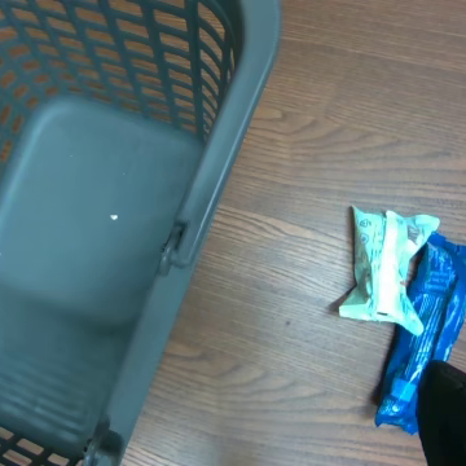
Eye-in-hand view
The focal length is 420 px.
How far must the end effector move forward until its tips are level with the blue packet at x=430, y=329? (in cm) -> 25.3cm
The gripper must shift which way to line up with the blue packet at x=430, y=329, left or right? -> Right
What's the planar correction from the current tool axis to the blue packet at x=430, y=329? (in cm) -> 23.1cm right; 18.9cm down
